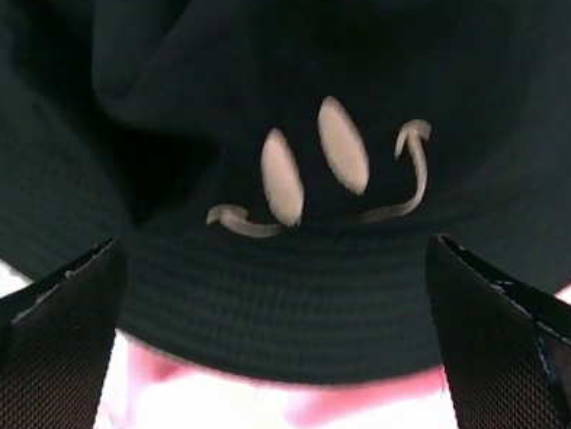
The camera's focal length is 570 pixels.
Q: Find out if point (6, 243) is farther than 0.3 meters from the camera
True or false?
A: false
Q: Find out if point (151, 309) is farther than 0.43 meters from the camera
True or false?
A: false
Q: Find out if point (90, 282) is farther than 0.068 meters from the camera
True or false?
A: true
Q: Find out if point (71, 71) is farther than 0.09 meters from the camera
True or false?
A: true
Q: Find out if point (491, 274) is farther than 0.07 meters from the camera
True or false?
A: true
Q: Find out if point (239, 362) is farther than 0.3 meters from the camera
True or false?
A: false
